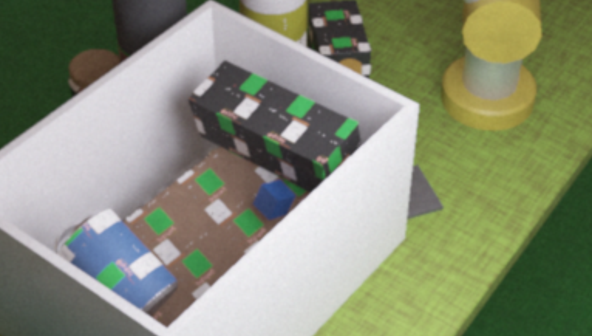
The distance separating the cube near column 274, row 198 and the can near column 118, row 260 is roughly 0.20 m.
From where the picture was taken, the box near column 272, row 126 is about 1.26 m away.
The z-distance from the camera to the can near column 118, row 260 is 1.13 m.
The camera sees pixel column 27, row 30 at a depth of 2.77 m.
